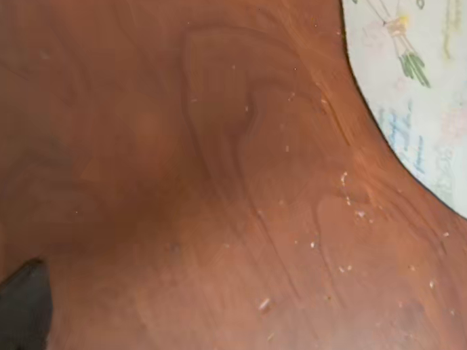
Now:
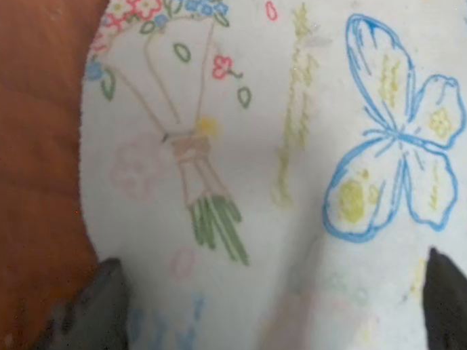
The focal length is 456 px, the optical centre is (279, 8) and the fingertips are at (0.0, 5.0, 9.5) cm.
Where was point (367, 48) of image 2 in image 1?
out of view
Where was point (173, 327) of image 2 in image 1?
[399, 113]
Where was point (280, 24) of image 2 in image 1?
out of view
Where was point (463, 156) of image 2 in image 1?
out of view
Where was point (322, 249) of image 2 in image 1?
out of view
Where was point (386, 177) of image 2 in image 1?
out of view
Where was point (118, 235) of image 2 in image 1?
[367, 69]
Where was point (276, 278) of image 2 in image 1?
[449, 96]
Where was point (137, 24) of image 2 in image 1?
out of view
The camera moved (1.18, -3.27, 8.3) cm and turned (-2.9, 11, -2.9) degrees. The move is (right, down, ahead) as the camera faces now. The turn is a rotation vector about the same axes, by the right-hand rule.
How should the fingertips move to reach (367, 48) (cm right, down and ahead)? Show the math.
Match in image 1: out of view, so can't triangulate
Depth by eye ~ 13.6 cm
Right of the camera = (x - centre x) * depth / focal length = (367 - 279) * 13.6 / 456 = 2.6 cm
Down from the camera = (y - centre y) * depth / focal length = (48 - 8) * 13.6 / 456 = 1.2 cm
From the fingertips = (right, down, depth) - fingertips = (2.6, 1.2, 13.6) - (0.0, 5.0, 9.5) = (2.6, -3.8, 4.1) cm
Would closing now pinch that exact spot? no
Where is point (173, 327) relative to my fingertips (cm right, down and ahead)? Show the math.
Match in image 1: (399, 113)
Lens distortion: small
With the camera's turn undone = (399, 113) rotated by (2.9, -11, 2.9) degrees = (303, 90)
Shift in y = 90 - 327 = -237 px
Pixels from centre = 90 - 8 = 82 px
Depth = (focal length * move down - pixels from centre * move ahead) / shift = (456 * (-3.27) - 82 * 8.3) / (-237) = (-1491.12 - 680.6) / (-237) = -2171.72 / (-237) = 9.2 cm
Right of the camera ~ -2.1 cm
Down from the camera ~ 6.0 cm
From the fingertips = (right, down, depth) - fingertips = (-2.1, 6.0, 9.2) - (0.0, 5.0, 9.5) = (-2.1, 1.0, -0.3) cm
Would closing now pinch that exact spot? maybe
